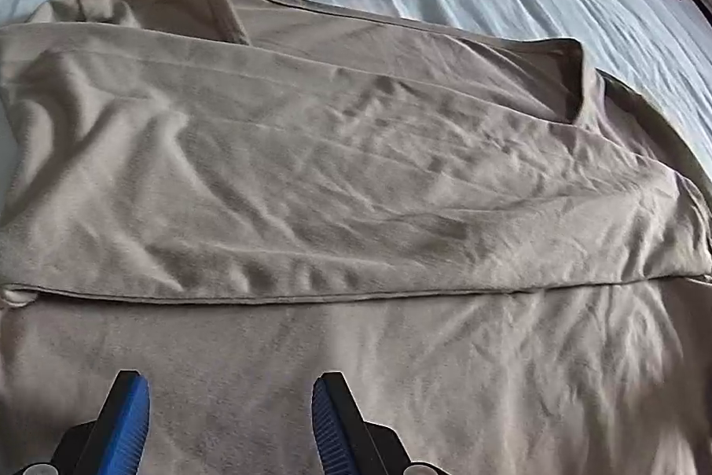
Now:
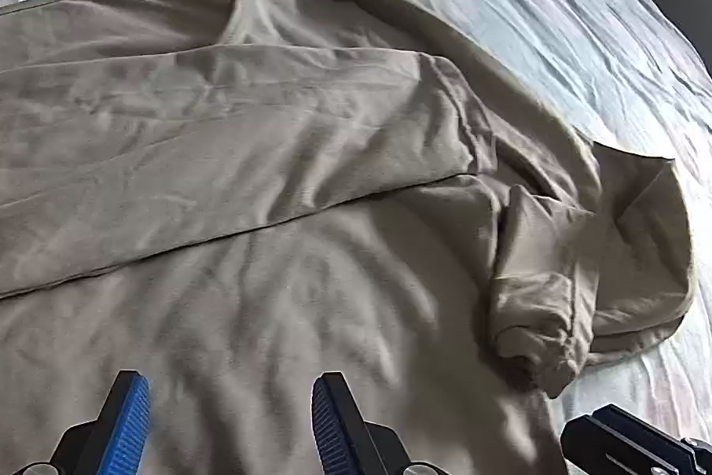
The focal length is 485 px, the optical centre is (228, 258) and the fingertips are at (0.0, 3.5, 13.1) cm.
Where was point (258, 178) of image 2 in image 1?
[615, 245]
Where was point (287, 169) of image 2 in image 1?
[629, 243]
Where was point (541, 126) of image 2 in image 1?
out of view
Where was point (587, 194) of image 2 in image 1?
out of view
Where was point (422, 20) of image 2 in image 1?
[677, 144]
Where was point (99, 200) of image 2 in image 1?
[542, 231]
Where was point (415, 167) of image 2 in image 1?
[690, 262]
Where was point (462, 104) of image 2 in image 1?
[706, 221]
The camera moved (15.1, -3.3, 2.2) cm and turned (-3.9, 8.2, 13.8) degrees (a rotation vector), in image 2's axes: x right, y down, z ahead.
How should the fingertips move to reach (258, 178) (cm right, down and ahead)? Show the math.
In image 1: (615, 245)
Lens distortion: too large to triangulate
Estimated depth ≈ 19.3 cm
Right of the camera = (x − centre x) × depth ÷ focal length = (258 − 228) × 19.3 ÷ 485 = 1.2 cm
Down from the camera = (y − centre y) × depth ÷ focal length = (178 − 258) × 19.3 ÷ 485 = -3.2 cm
Offset = (right, down, depth) − fingertips = (1.2, -3.2, 19.3) − (0.0, 3.5, 13.1) = (1.2, -6.7, 6.2) cm
If I closed now, would that point be between the fingertips? no
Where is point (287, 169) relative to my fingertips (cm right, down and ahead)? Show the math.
In image 1: (629, 243)
Lens distortion: too large to triangulate
Estimated depth ≈ 19.4 cm
Right of the camera = (x − centre x) × depth ÷ focal length = (287 − 228) × 19.4 ÷ 485 = 2.4 cm
Down from the camera = (y − centre y) × depth ÷ focal length = (169 − 258) × 19.4 ÷ 485 = -3.6 cm
Offset = (right, down, depth) − fingertips = (2.4, -3.6, 19.4) − (0.0, 3.5, 13.1) = (2.4, -7.1, 6.3) cm
If I closed now, would that point be between the fingertips? no
